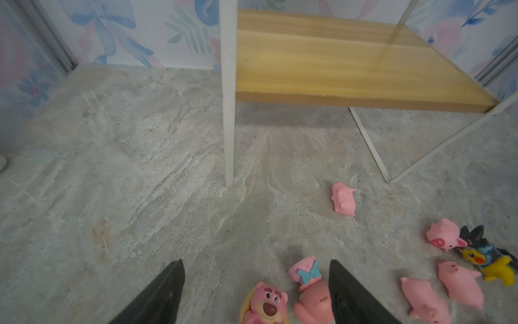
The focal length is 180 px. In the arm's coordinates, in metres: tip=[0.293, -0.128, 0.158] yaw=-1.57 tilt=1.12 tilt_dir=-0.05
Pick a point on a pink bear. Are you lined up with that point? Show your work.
Pink bear: at (264, 306)
Spot straight below the gripper: (243, 291)
Gap right in the image: about 0.021 m
Gap up in the image: about -0.013 m
Image right, in the arm's axes = (cos(yaw), sin(yaw)) = (cos(-1.57), sin(-1.57)) = (0.001, -1.000)
Image up, in the arm's axes = (-sin(yaw), cos(yaw)) = (1.000, 0.001)
Move = gap right * image right + gap up * image up = 0.021 * (0.001, -1.000) + (-0.013) * (1.000, 0.001) = (-0.013, -0.021) m
Goal = tip + move = (0.293, -0.128) + (-0.013, -0.021) = (0.280, -0.149) m
Distance to move = sqrt((-0.013)^2 + (-0.021)^2) = 0.025 m
Lined up (within 0.02 m)? 0.025 >= 0.02, so no
